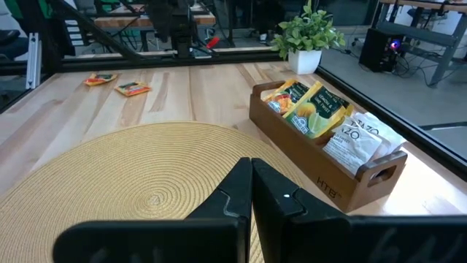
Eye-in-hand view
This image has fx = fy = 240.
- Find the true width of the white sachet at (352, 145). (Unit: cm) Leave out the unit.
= 5.5
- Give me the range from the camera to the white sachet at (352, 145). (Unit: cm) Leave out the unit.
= 27.6
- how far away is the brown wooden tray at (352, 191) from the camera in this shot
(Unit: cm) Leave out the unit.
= 25.8
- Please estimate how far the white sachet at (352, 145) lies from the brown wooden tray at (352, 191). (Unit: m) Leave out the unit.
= 0.053
